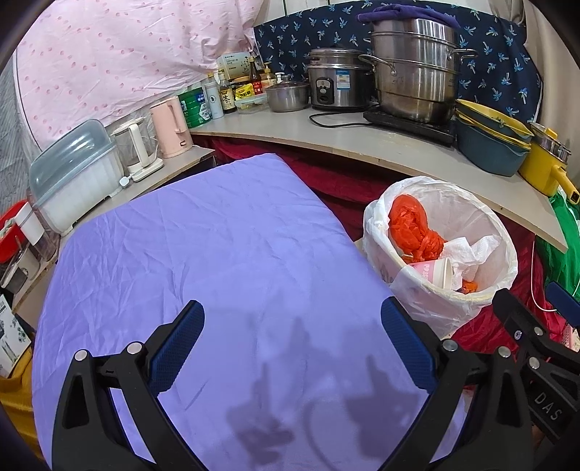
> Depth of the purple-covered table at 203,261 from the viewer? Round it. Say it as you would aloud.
thirty-one centimetres
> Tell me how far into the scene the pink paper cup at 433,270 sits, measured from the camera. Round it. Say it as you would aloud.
twenty-five centimetres
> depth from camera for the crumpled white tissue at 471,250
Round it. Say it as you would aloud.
twenty-six centimetres
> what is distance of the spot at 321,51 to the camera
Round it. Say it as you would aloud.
sixty-one centimetres
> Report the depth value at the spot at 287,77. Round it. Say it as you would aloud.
seventy-five centimetres
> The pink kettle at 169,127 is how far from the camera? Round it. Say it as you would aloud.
seventy-one centimetres
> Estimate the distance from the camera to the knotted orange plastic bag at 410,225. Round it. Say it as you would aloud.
twenty-nine centimetres
